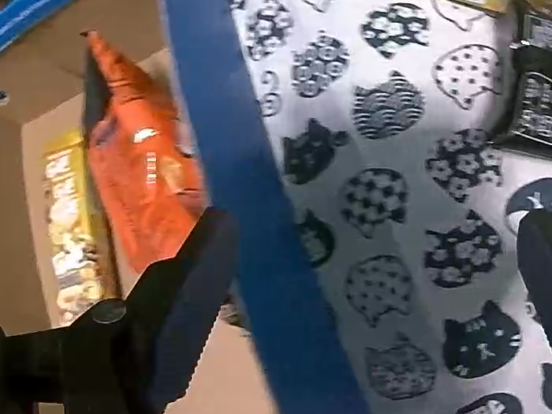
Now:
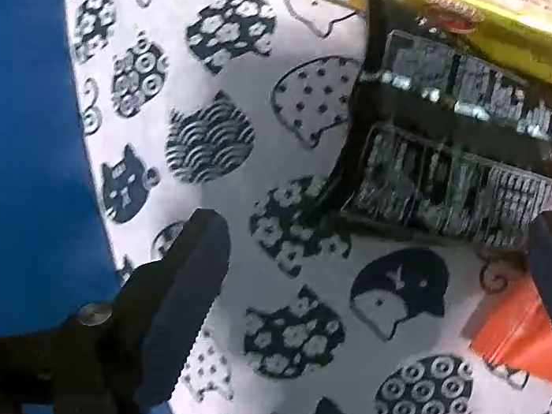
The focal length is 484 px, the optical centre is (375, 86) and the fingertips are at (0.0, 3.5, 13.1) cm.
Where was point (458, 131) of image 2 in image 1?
out of view
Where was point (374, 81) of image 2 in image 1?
[522, 46]
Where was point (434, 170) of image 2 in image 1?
out of view
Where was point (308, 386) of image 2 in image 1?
[475, 291]
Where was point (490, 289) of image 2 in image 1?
out of view
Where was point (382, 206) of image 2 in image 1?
[537, 125]
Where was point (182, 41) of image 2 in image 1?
[358, 36]
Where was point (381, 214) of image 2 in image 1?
[536, 131]
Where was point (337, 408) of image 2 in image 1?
[498, 309]
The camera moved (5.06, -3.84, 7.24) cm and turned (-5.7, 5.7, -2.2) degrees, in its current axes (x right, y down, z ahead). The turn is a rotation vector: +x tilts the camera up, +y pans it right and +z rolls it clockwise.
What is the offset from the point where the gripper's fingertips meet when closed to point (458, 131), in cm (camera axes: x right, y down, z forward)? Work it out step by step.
In image 1: out of view, so can't triangulate
Depth by eye ≈ 16.1 cm
Right of the camera = (x - centre x) · depth / focal length = (458 - 375) · 16.1 / 484 = 2.8 cm
Down from the camera = (y - centre y) · depth / focal length = (131 - 86) · 16.1 / 484 = 1.5 cm
From the fingertips = (right, down, depth) - fingertips = (2.8, 1.5, 16.1) - (0.0, 3.5, 13.1) = (2.8, -2.0, 3.0) cm
Between the fingers? no
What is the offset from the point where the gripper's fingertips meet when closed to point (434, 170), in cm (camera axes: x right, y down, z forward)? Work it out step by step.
In image 1: out of view, so can't triangulate
Depth by eye ≈ 15.5 cm
Right of the camera = (x - centre x) · depth / focal length = (434 - 375) · 15.5 / 484 = 1.9 cm
Down from the camera = (y - centre y) · depth / focal length = (170 - 86) · 15.5 / 484 = 2.7 cm
From the fingertips = (right, down, depth) - fingertips = (1.9, 2.7, 15.5) - (0.0, 3.5, 13.1) = (1.9, -0.8, 2.4) cm
Between the fingers? no
